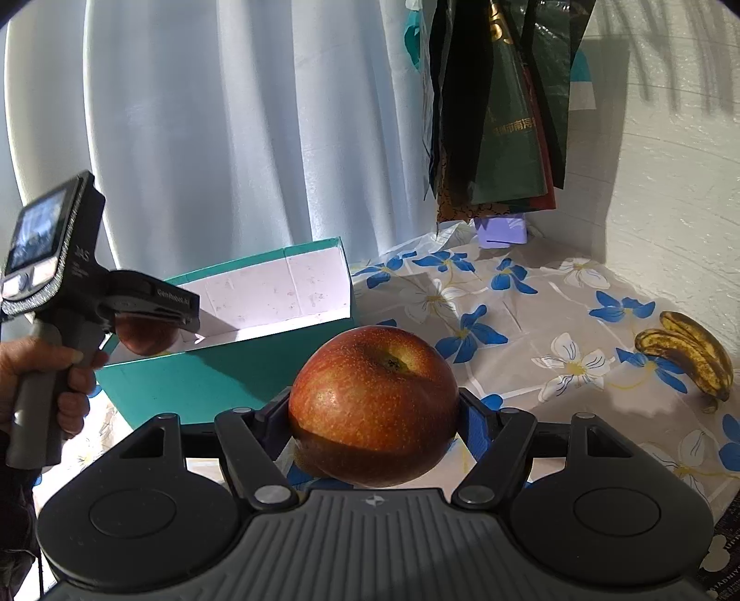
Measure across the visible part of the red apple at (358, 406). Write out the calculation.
True size ≈ 5.6 cm
Endpoints: (288, 406), (457, 406)
Size in pixels = 457 − 288 = 169 px
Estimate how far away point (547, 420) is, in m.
0.28
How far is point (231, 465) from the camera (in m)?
0.07
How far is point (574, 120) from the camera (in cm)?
42.0
